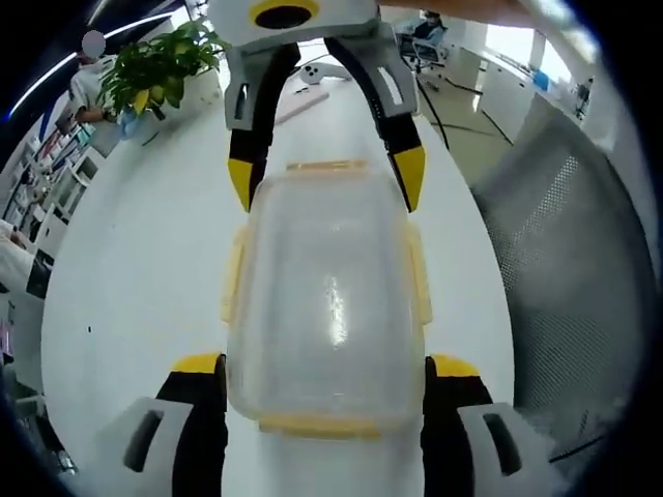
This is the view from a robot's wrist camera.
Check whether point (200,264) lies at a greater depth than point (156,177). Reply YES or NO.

NO.

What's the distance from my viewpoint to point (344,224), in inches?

7.1 inches.

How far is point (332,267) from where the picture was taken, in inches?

6.6 inches.

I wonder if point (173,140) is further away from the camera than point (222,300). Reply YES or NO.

YES.

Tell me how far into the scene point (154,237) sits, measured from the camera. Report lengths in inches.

9.6 inches.

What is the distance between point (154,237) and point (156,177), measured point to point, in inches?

6.8 inches.

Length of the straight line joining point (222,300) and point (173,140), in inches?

18.4 inches.

